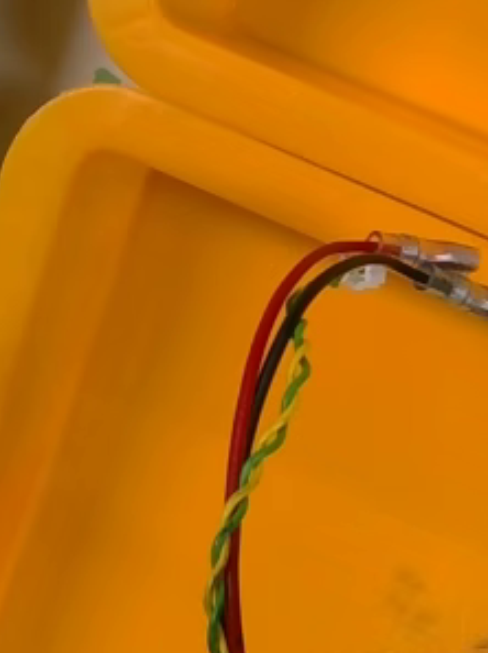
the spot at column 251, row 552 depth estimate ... 11.5in
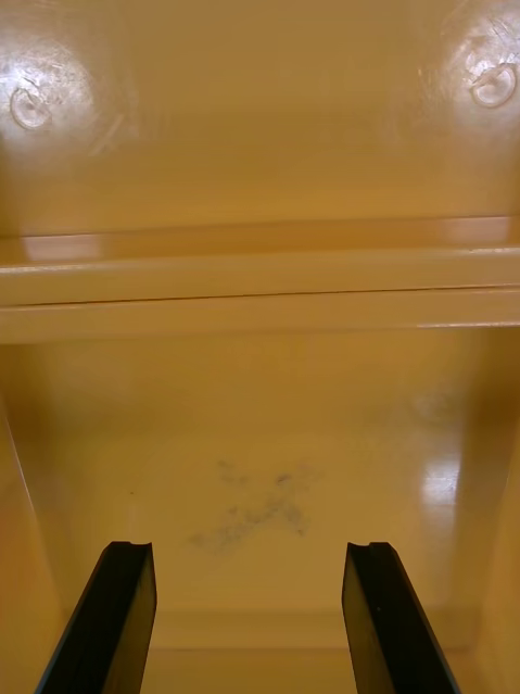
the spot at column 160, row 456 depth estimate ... 10.1in
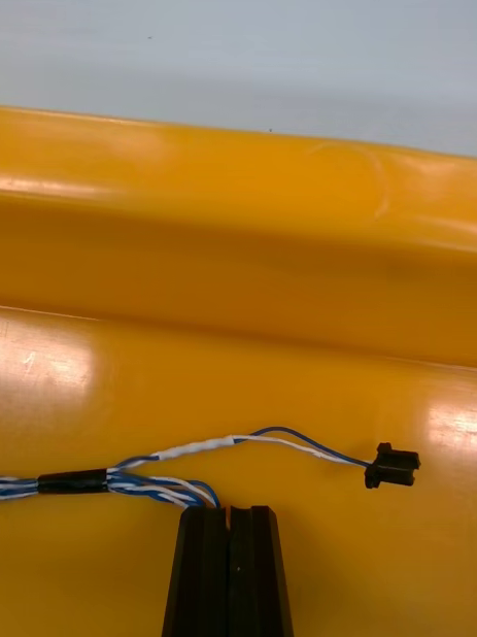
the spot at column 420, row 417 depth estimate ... 4.5in
